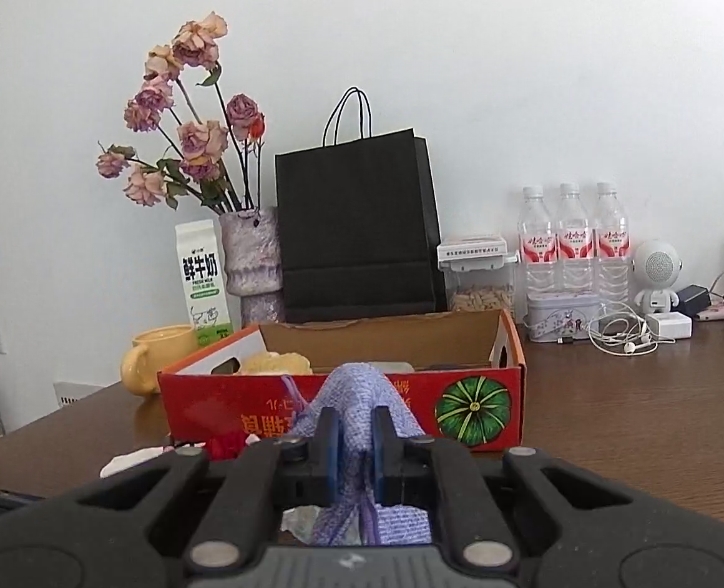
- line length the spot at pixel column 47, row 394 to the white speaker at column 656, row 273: 1693 millimetres
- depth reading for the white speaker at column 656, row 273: 622 millimetres
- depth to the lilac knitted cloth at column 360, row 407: 131 millimetres
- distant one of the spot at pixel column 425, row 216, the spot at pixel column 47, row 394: the spot at pixel column 47, row 394
